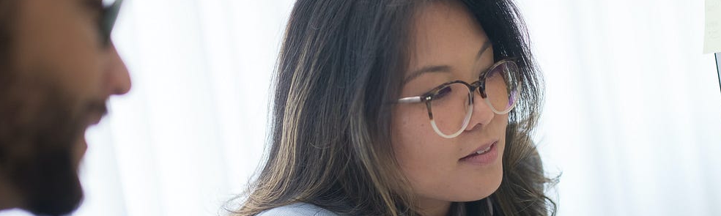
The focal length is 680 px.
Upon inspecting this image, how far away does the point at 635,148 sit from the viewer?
1.41 m

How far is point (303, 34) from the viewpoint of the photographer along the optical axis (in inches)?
37.3

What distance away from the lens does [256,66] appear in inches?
52.7

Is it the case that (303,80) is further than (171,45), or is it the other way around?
(171,45)

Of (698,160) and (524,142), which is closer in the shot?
(524,142)

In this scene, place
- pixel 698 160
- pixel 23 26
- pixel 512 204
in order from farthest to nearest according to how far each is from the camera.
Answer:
1. pixel 698 160
2. pixel 512 204
3. pixel 23 26

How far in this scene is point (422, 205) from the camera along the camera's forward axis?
3.43 ft

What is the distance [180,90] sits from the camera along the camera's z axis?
4.26ft

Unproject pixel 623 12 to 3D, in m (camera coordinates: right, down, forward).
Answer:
(0.56, -0.20, 1.39)

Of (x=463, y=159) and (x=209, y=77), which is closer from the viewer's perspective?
(x=463, y=159)

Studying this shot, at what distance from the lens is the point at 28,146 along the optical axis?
0.44m

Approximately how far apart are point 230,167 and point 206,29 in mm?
264

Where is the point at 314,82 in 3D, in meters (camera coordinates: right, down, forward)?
(-0.06, -0.03, 0.92)

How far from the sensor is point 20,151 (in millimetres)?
436

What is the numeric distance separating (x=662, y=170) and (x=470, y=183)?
2.26ft

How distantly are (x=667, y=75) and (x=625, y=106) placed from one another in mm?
111

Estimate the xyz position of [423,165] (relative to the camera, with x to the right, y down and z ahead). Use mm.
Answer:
(85, 77, 917)

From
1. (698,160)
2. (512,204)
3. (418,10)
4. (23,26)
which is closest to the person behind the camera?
(23,26)

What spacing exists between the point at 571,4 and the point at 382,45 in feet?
2.25

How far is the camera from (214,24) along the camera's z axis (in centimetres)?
133

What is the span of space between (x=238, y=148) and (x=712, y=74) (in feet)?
3.23

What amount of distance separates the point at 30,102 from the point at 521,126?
0.85m

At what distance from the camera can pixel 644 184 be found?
1412 millimetres
